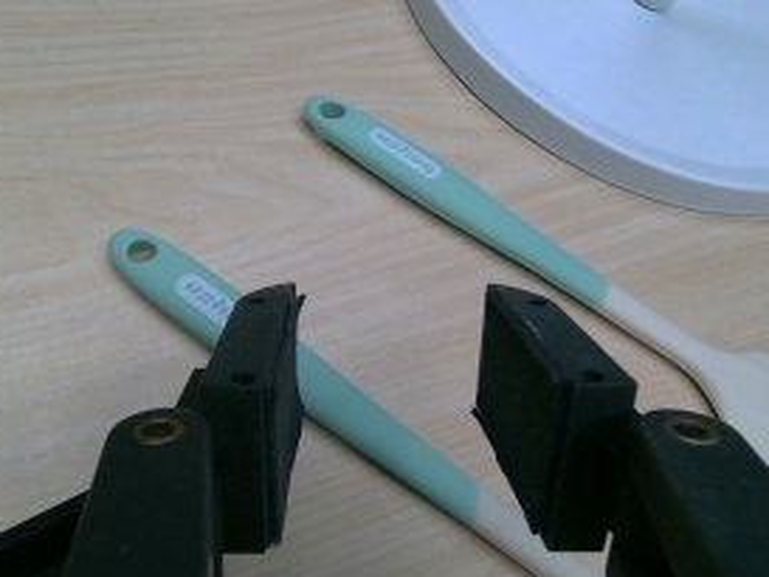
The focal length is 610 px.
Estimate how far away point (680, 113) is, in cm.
22.1
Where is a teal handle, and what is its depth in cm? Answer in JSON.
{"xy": [384, 150], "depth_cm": 18.1}
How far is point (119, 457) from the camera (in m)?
0.069
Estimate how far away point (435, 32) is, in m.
0.218
